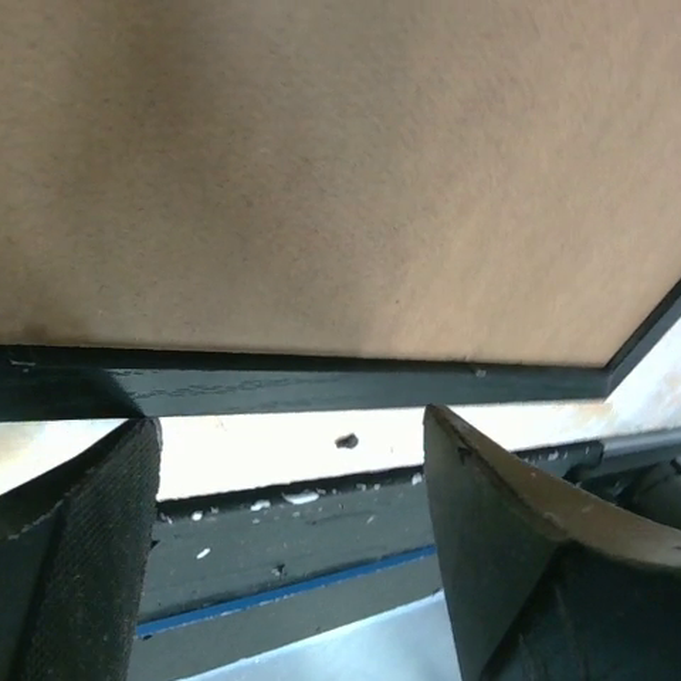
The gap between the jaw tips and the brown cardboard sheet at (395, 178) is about 6.1 cm.
